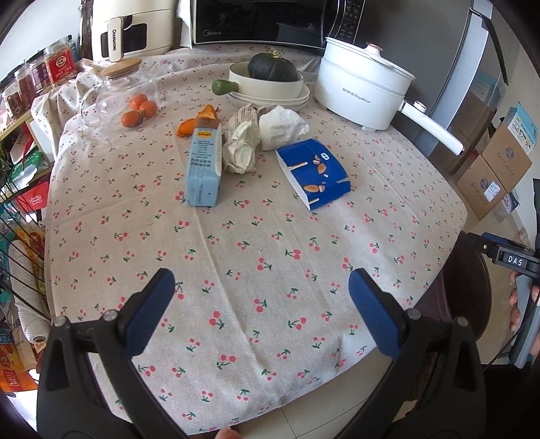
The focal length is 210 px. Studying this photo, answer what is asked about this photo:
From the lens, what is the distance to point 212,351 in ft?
0.501

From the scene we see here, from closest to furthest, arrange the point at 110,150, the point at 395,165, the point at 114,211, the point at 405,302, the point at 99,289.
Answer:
the point at 99,289
the point at 405,302
the point at 114,211
the point at 110,150
the point at 395,165

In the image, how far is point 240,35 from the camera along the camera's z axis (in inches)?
13.59

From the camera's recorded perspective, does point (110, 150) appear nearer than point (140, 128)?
Yes

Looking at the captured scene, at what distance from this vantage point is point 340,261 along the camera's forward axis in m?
0.220

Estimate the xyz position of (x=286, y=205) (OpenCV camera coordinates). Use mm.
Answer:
(32, -8, 257)

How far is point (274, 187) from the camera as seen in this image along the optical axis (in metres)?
0.270

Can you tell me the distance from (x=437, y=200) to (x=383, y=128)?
0.703 feet

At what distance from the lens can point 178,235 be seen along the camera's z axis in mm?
214

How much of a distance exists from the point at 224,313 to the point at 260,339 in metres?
0.041

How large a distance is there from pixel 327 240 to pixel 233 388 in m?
0.189

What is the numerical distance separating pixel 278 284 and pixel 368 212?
0.520ft

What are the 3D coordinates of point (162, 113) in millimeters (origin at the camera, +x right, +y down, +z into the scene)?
(-197, -198, 350)

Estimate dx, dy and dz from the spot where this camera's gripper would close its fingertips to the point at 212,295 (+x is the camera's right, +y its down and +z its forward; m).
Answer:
(-0.046, 0.045, 0.053)

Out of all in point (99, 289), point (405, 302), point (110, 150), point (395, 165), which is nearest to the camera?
point (99, 289)

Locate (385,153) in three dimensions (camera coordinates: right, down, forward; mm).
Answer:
(261, -124, 366)

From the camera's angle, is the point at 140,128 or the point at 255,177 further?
the point at 140,128

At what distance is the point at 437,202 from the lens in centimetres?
30.2

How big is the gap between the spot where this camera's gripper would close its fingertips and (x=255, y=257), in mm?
83

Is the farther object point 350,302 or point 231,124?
point 231,124

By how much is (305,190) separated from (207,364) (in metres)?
0.217

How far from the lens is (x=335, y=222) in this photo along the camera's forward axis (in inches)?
9.86

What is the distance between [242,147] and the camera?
0.812 ft

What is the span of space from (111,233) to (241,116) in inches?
9.51

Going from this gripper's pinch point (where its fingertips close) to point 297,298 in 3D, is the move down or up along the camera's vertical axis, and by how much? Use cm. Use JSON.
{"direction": "down", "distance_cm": 5.1}

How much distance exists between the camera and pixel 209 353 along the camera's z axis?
0.151 metres

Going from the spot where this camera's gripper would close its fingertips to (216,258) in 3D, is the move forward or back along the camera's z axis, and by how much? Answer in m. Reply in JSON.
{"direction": "forward", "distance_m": 0.075}
